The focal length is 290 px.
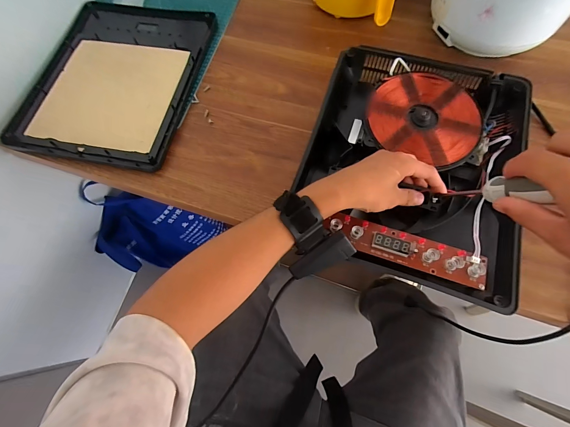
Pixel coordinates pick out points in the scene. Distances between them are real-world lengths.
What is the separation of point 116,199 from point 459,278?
34.50 inches

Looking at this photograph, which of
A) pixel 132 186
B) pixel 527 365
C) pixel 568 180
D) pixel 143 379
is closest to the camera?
pixel 568 180

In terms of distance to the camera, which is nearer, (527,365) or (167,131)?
(167,131)

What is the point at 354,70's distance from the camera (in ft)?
1.582

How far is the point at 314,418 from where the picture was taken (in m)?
0.462

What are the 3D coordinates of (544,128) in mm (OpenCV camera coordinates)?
(400, -131, 460)

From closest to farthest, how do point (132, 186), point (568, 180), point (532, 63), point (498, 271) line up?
point (568, 180) < point (498, 271) < point (132, 186) < point (532, 63)

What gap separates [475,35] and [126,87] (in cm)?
58.0

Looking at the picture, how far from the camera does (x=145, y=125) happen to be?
463 millimetres

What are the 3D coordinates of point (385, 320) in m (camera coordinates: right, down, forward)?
(0.234, 0.251, 0.678)

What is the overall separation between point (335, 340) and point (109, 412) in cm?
87.9

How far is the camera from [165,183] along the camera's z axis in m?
0.434

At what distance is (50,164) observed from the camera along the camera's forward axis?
0.453 meters

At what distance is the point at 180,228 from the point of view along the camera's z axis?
3.066 feet

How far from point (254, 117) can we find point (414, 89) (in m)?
0.245

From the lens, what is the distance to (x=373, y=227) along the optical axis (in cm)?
35.1

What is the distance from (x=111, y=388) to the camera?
201 mm

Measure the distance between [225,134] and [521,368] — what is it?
1.143m

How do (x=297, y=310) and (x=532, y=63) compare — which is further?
(x=297, y=310)

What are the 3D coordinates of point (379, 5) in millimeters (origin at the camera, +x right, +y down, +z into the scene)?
(161, -354, 503)

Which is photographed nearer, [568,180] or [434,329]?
[568,180]

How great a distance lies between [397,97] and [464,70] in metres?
0.131

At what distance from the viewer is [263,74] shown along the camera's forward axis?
51.6 centimetres
